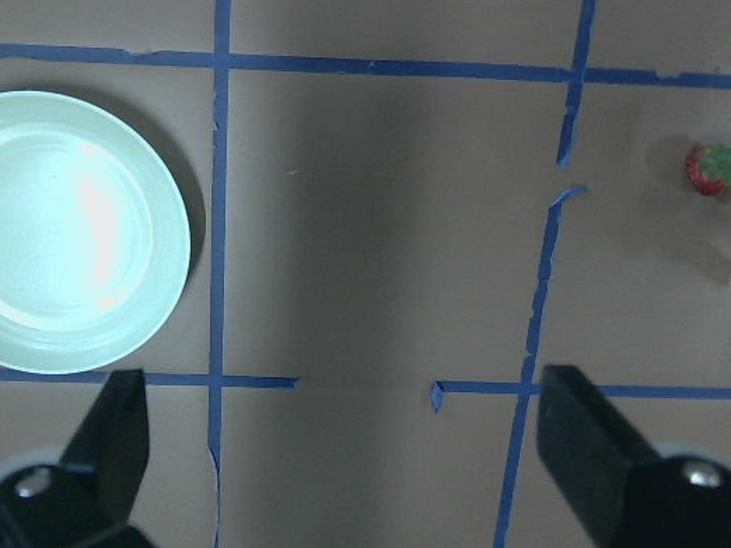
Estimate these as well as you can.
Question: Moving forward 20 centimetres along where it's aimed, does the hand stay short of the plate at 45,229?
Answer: Yes.

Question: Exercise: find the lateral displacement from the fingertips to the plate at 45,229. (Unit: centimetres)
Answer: Left: 19.1 centimetres.

